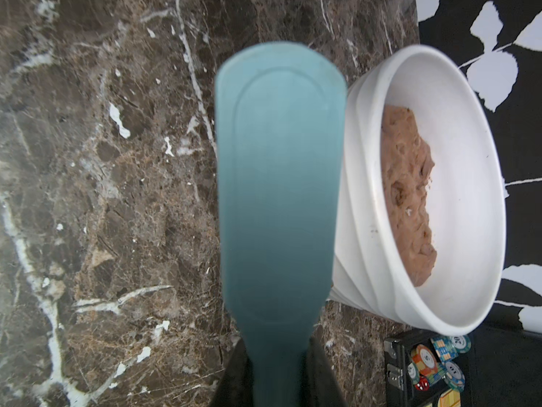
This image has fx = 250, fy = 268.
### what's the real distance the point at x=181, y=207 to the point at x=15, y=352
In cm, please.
Looks like 15.1 cm.

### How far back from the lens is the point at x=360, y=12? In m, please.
0.444 m or so.

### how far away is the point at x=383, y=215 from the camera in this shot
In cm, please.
Maybe 13.2 cm.

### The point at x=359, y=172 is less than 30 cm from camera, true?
Yes

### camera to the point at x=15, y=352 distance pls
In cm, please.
About 17.7 cm from the camera.

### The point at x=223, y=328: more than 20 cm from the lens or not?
Yes

